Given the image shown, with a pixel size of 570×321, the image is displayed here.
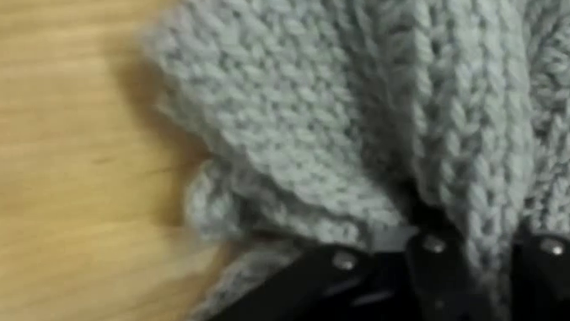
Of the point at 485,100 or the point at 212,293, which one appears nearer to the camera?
the point at 485,100

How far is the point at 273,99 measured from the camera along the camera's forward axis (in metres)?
0.13

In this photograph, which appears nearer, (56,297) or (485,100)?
(485,100)

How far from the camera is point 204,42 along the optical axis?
0.418ft

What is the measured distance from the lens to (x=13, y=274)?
14.1 cm

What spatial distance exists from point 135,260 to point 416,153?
2.78 inches

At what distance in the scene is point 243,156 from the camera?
0.13 metres

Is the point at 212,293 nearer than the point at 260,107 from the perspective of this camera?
No

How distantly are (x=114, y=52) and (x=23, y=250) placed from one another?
1.86 inches

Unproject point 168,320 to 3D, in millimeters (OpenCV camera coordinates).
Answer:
(-28, 39, 155)

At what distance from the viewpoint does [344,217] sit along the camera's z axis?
0.14m

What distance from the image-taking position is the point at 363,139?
0.14m

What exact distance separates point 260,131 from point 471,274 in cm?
5.2

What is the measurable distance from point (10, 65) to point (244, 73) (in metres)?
0.05

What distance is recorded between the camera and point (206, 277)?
0.513 feet

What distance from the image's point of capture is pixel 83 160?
0.462 ft

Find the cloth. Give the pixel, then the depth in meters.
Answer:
(330, 50), 0.132 meters

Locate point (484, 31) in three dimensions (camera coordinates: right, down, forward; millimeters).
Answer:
(40, -26, 120)
